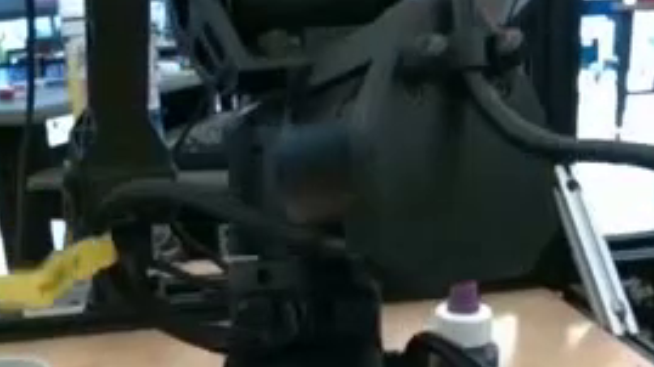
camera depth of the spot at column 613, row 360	53.4 centimeters.
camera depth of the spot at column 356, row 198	20.1 centimeters.
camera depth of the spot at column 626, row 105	434.7 centimeters.
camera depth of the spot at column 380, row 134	19.9 centimeters.
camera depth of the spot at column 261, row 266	26.6 centimeters.
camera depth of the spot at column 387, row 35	20.8 centimeters.
